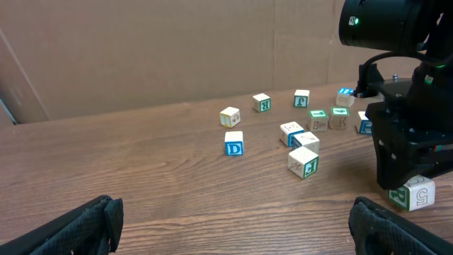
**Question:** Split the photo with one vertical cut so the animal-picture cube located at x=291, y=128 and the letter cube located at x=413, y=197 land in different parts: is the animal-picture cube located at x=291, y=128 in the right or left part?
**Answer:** left

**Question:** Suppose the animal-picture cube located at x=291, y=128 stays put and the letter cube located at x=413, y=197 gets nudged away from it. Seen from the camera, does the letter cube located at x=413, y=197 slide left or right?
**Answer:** right

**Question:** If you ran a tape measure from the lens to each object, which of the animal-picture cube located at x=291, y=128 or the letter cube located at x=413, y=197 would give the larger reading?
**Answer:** the animal-picture cube

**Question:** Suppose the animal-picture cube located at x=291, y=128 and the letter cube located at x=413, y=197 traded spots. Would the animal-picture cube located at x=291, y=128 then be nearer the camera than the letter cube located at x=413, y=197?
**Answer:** yes

